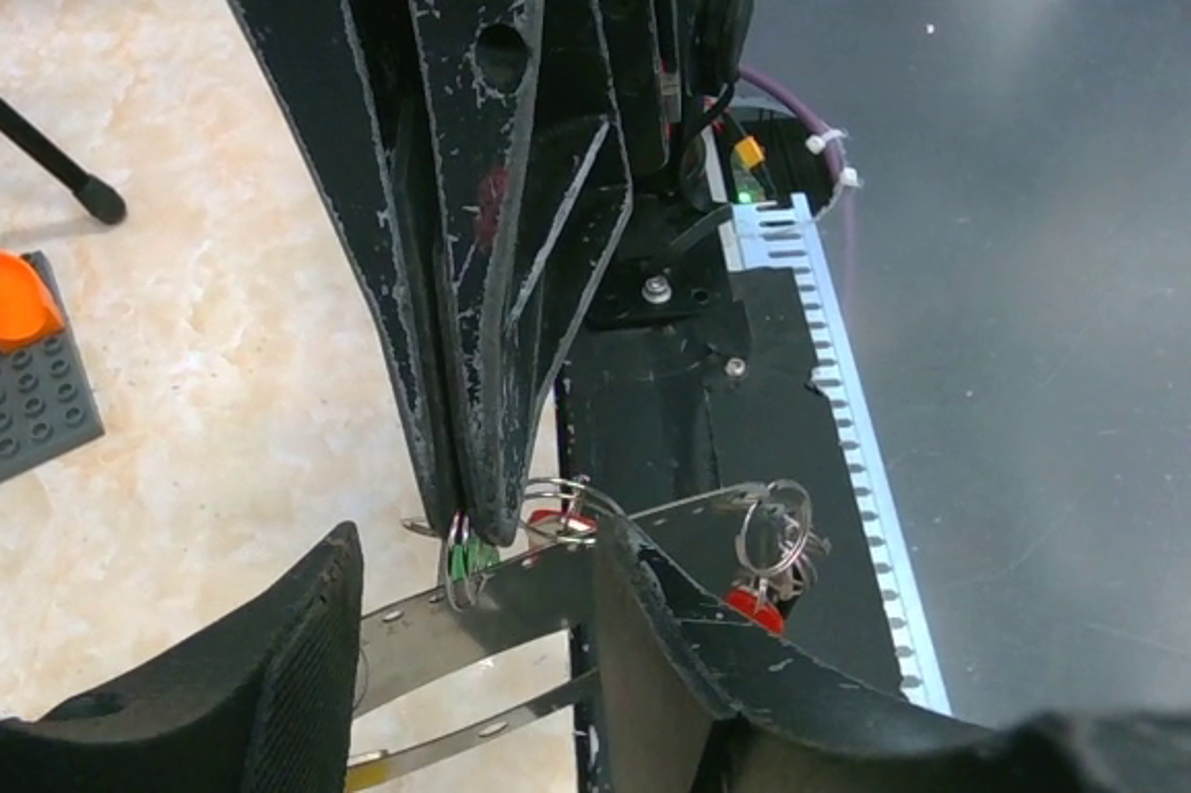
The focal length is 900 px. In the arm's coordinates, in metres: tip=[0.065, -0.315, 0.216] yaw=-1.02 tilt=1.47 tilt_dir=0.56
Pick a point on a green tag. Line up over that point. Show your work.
Green tag: pixel (471, 556)
Going straight down, the gripper lands at: (484, 541)
Error right in the picture ≈ -0.004 m
Error up in the picture ≈ 0.001 m
Picture right, in the arm's axes = (cos(yaw), sin(yaw)) = (cos(-1.02), sin(-1.02)) = (0.523, -0.852)
Picture up, in the arm's axes = (-sin(yaw), cos(yaw)) = (0.852, 0.523)
Move = error right · picture right + error up · picture up = -0.004 · (0.523, -0.852) + 0.001 · (0.852, 0.523) = (-0.001, 0.004) m
Target = tip + move = (0.065, -0.315) + (-0.001, 0.004) = (0.064, -0.311) m
Length of the move = √((-0.001)² + 0.004²) = 0.004 m
Lined up before the move (within 0.02 m)? 0.004 < 0.02, so yes
